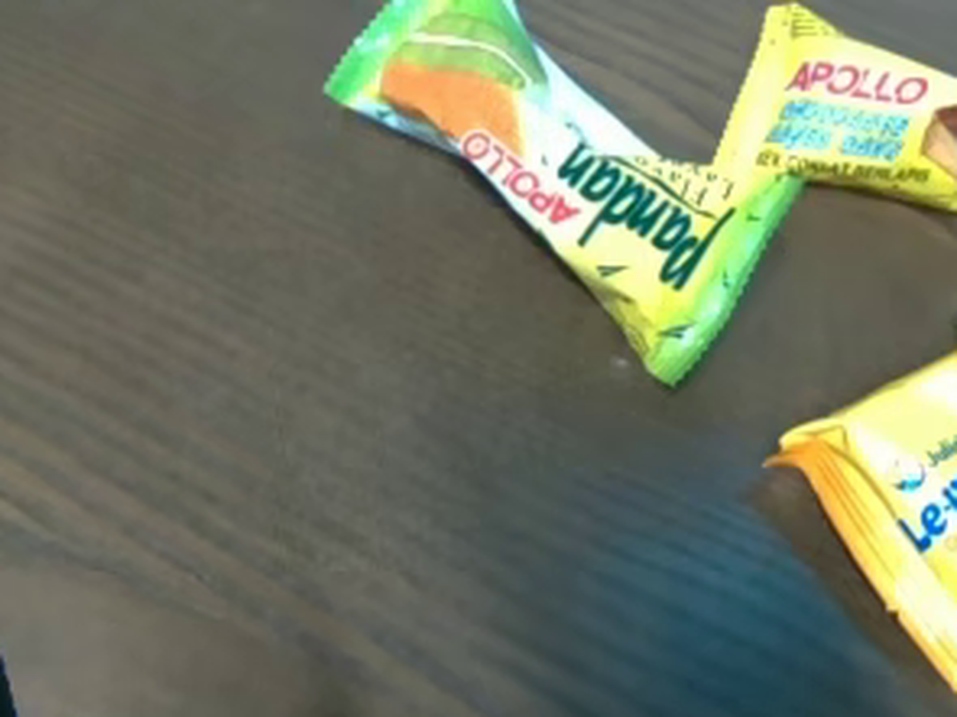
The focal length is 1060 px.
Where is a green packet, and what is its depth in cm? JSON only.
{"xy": [656, 225], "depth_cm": 24.0}
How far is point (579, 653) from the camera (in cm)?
21.0
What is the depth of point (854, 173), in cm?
28.8
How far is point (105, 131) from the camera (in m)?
0.271
